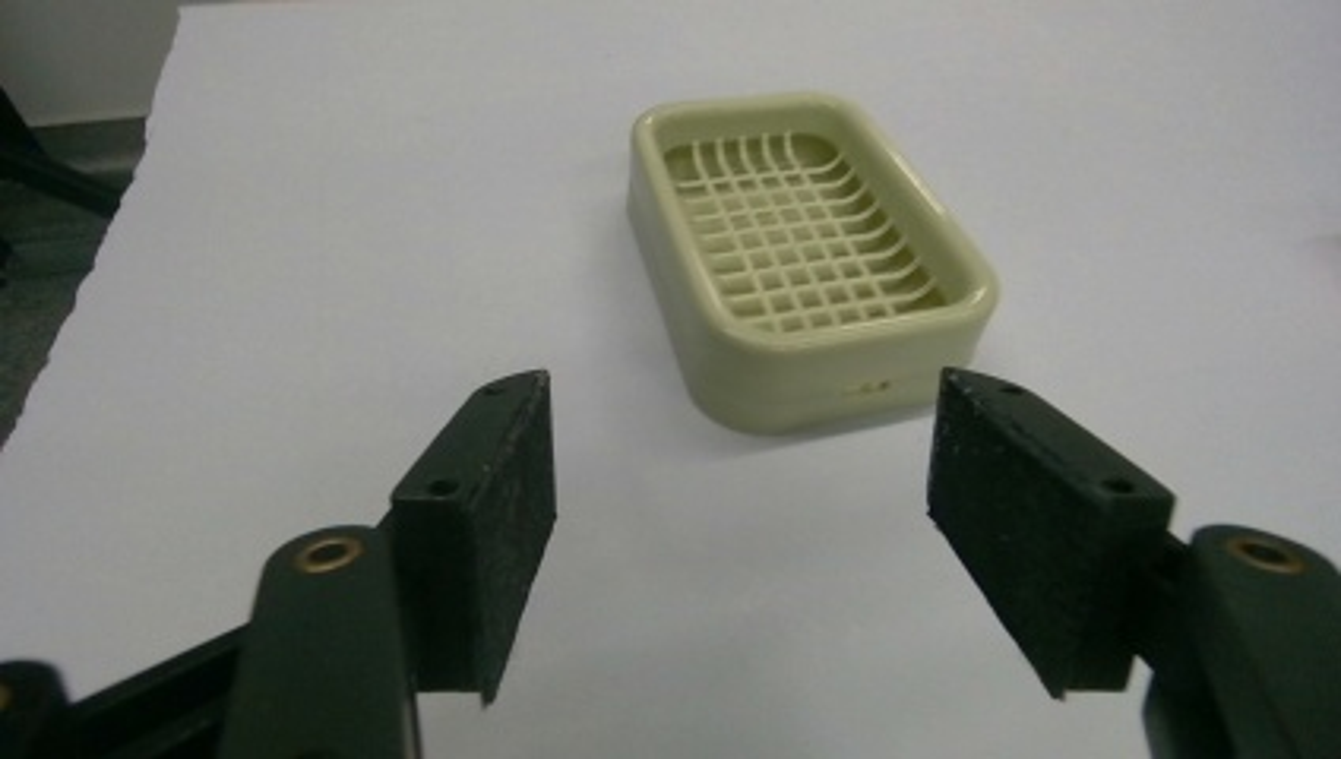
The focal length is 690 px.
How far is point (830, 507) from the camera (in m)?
0.179
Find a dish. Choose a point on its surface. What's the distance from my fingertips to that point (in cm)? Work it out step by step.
Where the fingertips would meet: pixel (729, 425), depth: about 11.4 cm
Dish: pixel (808, 264), depth: about 21.5 cm
Ahead = object depth - fingertip depth = 21.5 - 11.4 = 10.1 cm
Right of the fingertips: about 3.3 cm
Down from the fingertips: about -4.4 cm
Distance = sqrt(ahead^2 + right^2 + down^2) = sqrt(10.1^2 + 3.3^2 + (-4.4)^2) = 11.5 cm
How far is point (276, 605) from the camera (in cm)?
6.1
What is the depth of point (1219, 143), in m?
0.302
